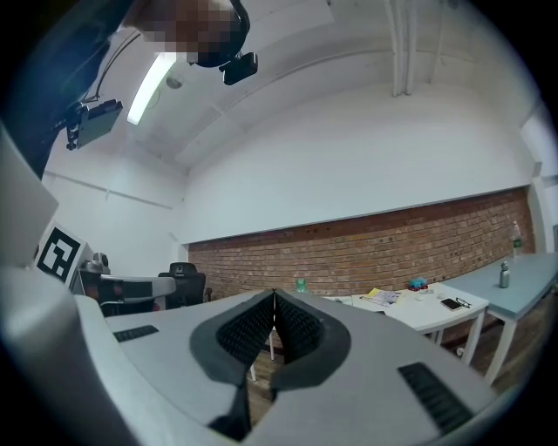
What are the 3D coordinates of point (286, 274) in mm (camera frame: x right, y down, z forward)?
(114, 490, 1293)

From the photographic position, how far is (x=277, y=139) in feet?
4.846

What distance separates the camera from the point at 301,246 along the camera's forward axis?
1.273 meters

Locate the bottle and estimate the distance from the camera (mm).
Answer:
[299, 286], 835 mm

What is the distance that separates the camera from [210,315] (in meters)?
0.065

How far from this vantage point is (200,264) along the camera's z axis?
2040mm

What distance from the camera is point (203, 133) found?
180.1 centimetres

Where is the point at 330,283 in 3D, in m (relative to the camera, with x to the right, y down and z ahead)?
(0.491, 0.509, 1.078)

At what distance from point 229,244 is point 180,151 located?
2.163 metres

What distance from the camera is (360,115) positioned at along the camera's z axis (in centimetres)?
101.3

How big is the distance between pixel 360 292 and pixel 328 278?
1.007ft

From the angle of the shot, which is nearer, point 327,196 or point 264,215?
point 327,196

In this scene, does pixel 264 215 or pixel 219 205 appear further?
pixel 219 205

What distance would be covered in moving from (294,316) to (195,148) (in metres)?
2.972

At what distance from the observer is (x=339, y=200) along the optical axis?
3.379ft

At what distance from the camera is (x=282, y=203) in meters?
1.293

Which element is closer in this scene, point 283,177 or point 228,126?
point 283,177

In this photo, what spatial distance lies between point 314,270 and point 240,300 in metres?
1.201
